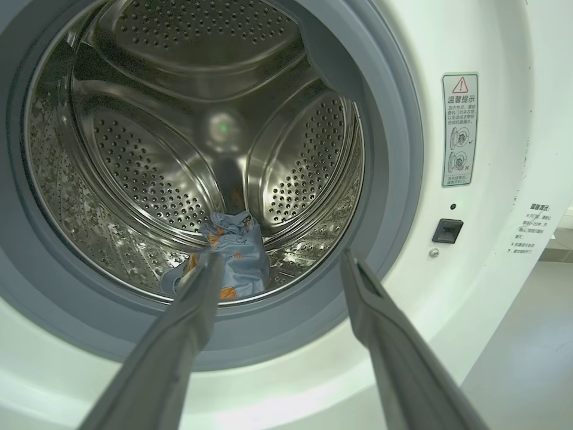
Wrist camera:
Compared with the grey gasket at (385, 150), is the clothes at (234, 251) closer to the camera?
No

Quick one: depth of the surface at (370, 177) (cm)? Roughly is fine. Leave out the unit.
23

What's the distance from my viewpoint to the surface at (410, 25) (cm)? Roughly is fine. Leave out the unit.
17

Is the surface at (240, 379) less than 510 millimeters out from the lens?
Yes

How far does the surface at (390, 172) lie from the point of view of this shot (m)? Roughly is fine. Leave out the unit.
0.21

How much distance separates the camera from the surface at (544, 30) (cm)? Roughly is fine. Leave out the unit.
16

